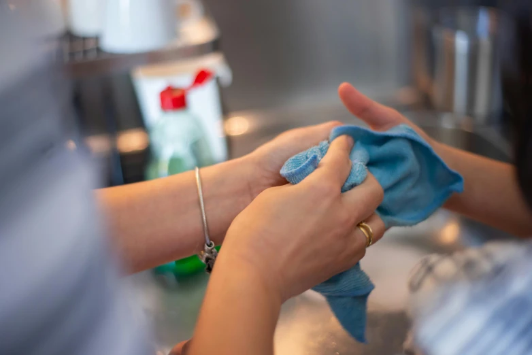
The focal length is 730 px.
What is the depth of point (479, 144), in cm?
86.7
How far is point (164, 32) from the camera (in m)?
0.727
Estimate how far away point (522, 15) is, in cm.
82.6
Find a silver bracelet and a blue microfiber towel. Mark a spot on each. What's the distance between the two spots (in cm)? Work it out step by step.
Silver bracelet: at (209, 244), depth ~ 58.0 cm
Blue microfiber towel: at (397, 208), depth ~ 57.7 cm
Gap across the image ~ 15.1 cm
Depth gap = 58.0 - 57.7 = 0.3 cm
Distance = sqrt(gap across the image**2 + depth gap**2) = sqrt(15.1**2 + 0.3**2) = 15.1 cm
